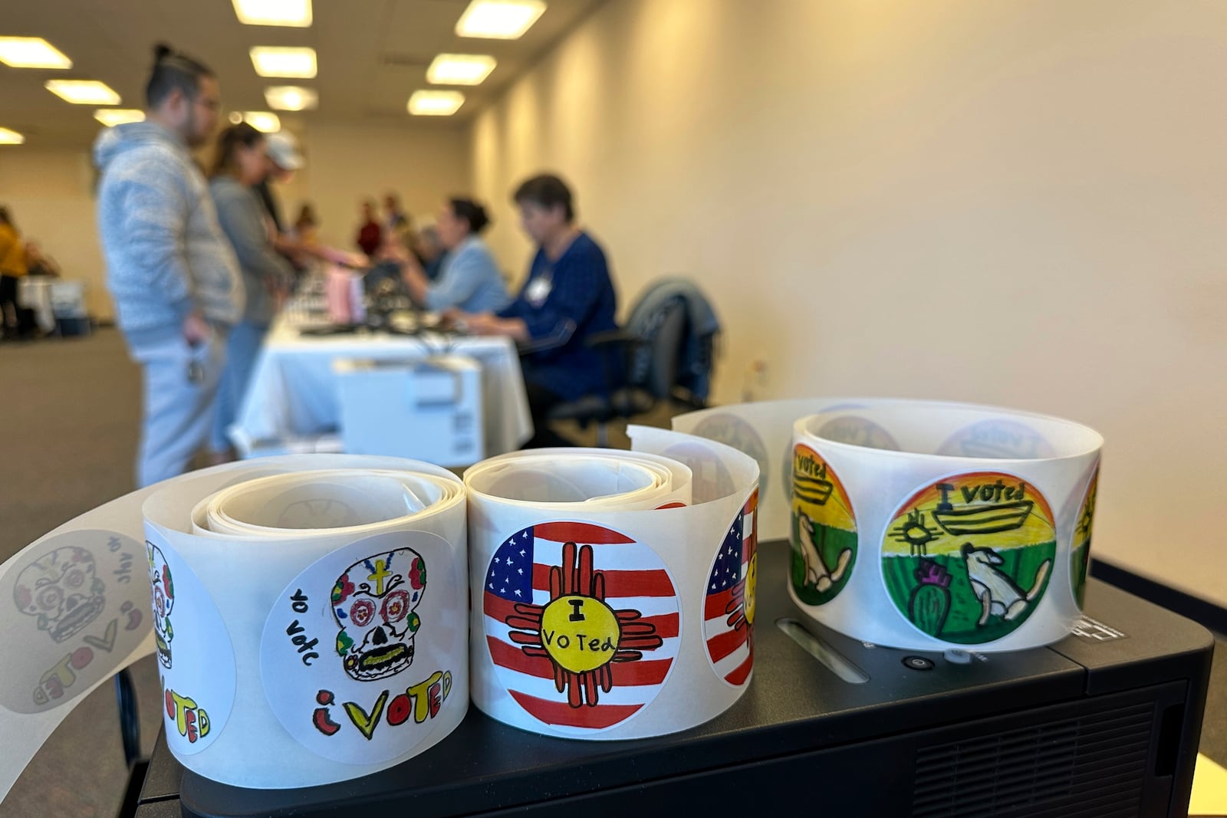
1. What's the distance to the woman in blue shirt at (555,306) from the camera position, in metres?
Approximately 4.572 metres
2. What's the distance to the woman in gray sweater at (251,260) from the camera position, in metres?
Approximately 4.868 metres
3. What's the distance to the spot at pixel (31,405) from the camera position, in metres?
Approximately 1.692 metres
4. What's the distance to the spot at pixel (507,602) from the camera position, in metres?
Approximately 1.442 metres
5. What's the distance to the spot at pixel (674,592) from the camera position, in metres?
Approximately 1.431 metres
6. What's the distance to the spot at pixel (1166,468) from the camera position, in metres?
Approximately 3.075 metres
